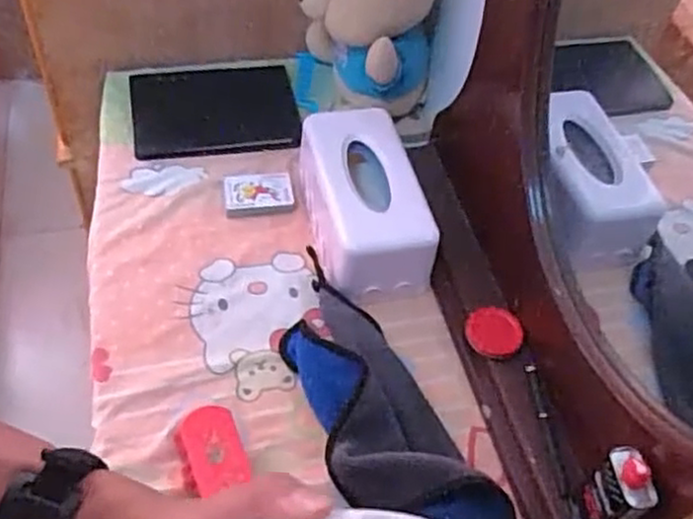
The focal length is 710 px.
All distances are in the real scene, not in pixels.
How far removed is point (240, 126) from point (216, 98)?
72 millimetres

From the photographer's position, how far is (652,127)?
1.099 m

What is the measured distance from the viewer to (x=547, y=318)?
2.822 feet

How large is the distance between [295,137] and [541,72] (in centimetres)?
34.6

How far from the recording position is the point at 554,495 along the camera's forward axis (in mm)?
708

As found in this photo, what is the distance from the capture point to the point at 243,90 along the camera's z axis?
3.532ft

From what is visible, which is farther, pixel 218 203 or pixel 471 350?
pixel 218 203

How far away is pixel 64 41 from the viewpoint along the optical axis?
3.443 feet

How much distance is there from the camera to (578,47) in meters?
1.231

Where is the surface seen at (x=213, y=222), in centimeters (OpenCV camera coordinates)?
(-17.2, -4.8, 92.7)

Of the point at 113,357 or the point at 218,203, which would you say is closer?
the point at 113,357

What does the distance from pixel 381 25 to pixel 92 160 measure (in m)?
0.552

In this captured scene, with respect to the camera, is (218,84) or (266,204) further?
(218,84)

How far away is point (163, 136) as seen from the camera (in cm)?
99.7

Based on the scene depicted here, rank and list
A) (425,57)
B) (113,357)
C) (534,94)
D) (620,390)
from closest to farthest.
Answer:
1. (620,390)
2. (113,357)
3. (534,94)
4. (425,57)

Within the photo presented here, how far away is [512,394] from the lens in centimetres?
78.4

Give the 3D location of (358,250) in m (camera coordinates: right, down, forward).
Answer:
(0.014, -0.011, 0.819)

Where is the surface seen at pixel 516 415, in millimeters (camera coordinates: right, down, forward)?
(183, 168, 767)

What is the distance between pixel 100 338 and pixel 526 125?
1.944 feet

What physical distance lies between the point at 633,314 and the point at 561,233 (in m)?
0.138

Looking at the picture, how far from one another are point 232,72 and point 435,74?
309 millimetres

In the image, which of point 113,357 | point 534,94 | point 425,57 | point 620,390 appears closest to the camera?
point 620,390

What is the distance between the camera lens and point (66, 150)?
3.975ft
